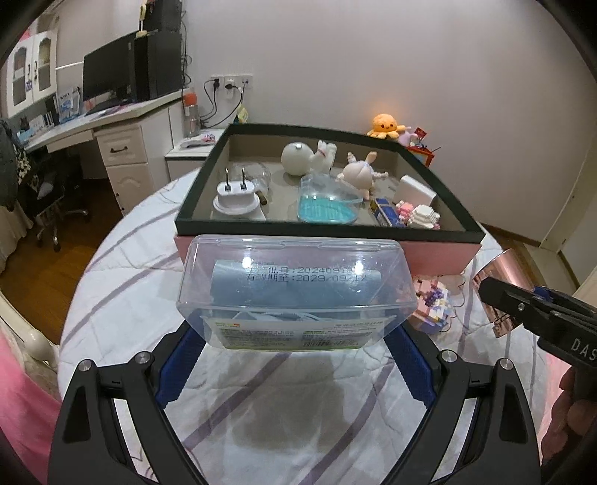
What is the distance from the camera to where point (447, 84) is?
89.2 centimetres

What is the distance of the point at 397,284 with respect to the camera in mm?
76

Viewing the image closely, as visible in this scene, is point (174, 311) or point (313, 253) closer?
point (313, 253)

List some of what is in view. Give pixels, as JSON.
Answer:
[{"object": "clear case", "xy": [297, 295]}]

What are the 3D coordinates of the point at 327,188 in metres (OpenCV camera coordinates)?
(0.039, -0.065, 0.253)

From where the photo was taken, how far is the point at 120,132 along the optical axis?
0.694 metres

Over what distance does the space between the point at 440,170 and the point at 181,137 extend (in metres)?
1.678

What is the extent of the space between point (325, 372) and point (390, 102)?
4.610 feet

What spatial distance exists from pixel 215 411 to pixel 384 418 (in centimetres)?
10.7

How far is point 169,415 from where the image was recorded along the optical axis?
0.315 feet

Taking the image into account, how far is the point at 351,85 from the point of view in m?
1.019

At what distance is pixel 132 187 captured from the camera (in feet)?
2.980

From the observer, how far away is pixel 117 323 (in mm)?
131

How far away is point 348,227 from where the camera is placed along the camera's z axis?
151mm

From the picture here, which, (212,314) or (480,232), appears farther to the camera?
(480,232)

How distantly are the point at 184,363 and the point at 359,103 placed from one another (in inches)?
54.67

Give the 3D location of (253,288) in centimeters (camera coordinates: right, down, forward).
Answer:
(-1.3, 1.4, 7.2)

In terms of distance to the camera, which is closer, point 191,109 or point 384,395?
point 384,395
